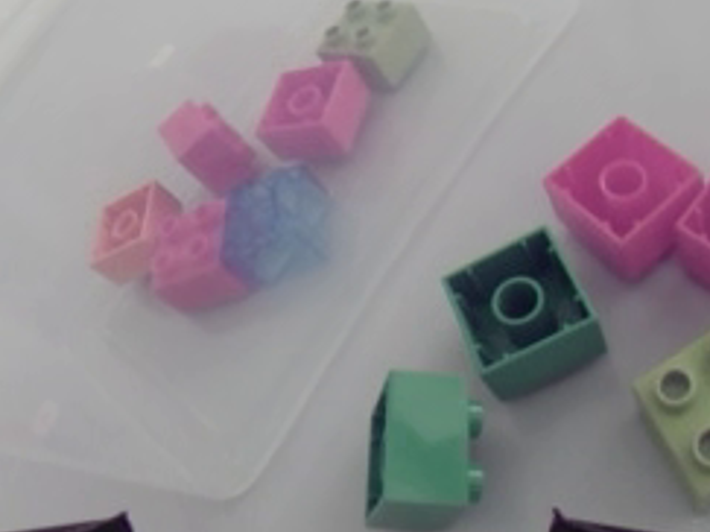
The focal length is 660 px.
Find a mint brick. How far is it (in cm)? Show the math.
Pixel: (428, 448)
Opposite edges: (369, 448), (471, 454)
Size in the image = sqrt((471 - 369)^2 + (454 - 448)^2) = 102 px
Real size: about 2.3 cm
Depth = focal length * real size / size in the image = 660 * 2.3 / 102 = 14.9 cm
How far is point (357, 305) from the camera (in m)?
0.209
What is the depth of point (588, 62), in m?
0.202
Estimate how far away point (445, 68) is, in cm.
23.2
